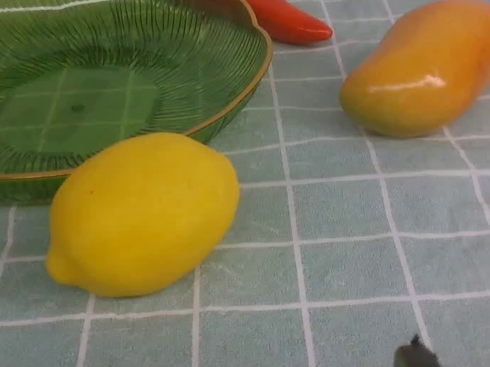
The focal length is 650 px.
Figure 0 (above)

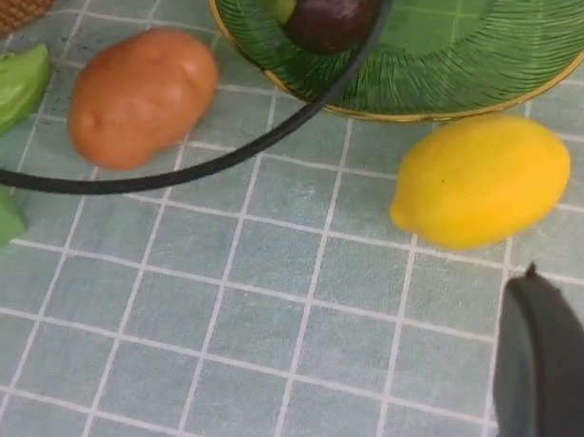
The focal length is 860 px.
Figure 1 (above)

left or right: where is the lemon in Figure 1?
right
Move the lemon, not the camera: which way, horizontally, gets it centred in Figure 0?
right
